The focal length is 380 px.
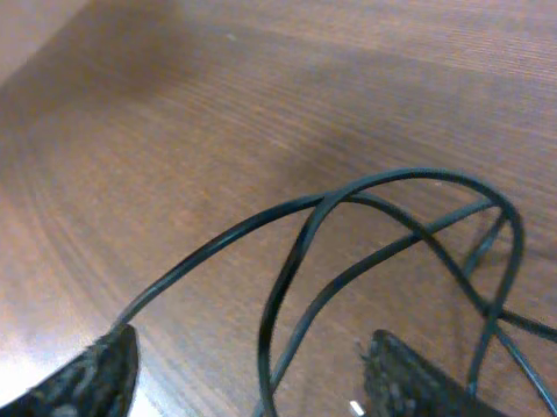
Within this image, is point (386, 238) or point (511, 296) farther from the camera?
point (386, 238)

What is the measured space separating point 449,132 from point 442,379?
18.6cm

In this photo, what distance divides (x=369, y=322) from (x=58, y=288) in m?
0.23

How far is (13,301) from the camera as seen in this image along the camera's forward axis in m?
0.29

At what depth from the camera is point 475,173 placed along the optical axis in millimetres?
206

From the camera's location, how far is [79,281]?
0.889 ft

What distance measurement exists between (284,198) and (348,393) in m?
0.12

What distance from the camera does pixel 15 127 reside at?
1.475 feet

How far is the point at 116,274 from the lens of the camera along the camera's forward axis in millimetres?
261

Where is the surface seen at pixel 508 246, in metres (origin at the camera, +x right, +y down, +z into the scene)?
(0.107, 0.018, 0.181)

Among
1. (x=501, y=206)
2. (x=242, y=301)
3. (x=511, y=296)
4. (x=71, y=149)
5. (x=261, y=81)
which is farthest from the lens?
(x=71, y=149)

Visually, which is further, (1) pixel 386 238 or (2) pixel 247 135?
(2) pixel 247 135

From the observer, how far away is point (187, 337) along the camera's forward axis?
0.21 m

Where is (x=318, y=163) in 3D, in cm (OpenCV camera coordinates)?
(2.5, -2.9, 24.7)

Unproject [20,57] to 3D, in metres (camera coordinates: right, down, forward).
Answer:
(-0.387, -0.227, 0.540)

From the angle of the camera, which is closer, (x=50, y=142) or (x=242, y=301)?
(x=242, y=301)

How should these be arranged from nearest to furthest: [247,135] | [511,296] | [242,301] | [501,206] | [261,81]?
[511,296], [501,206], [242,301], [247,135], [261,81]

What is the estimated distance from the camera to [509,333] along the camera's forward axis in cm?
16.3

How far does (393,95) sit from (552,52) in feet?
0.29

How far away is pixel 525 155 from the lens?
20.1cm

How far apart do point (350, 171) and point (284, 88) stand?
0.10 m

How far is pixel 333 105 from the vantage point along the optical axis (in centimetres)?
27.0

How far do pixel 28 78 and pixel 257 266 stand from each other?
0.50m
